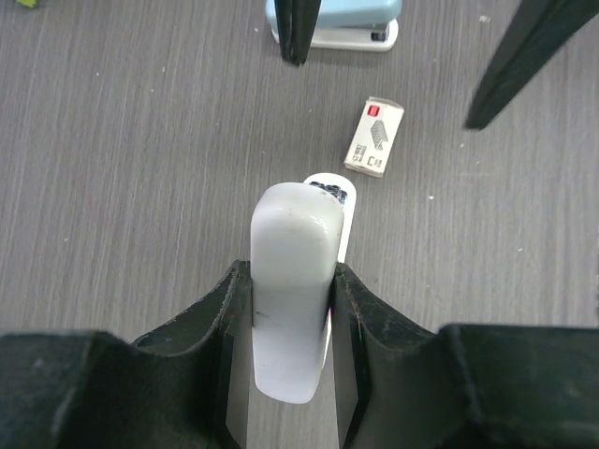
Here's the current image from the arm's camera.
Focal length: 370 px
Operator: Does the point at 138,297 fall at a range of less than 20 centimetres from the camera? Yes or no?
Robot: no
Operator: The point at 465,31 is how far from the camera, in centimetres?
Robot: 30.5 centimetres
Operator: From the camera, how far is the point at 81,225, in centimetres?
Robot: 32.2 centimetres
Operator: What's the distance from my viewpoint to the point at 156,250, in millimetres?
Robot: 312 millimetres
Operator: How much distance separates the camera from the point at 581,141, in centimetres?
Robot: 28.5 centimetres
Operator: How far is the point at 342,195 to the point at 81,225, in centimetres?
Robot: 25.4 centimetres
